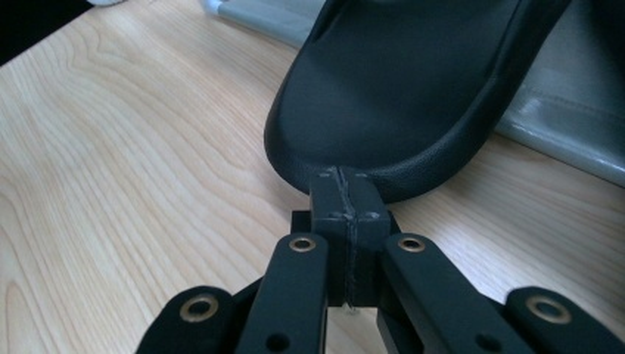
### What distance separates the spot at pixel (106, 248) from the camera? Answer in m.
0.166m

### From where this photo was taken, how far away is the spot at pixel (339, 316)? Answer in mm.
112mm

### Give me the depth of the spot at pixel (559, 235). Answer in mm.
119mm

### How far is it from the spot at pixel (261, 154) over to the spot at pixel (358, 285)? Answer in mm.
110mm

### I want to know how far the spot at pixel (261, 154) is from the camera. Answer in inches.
6.8in

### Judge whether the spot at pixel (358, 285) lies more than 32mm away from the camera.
yep

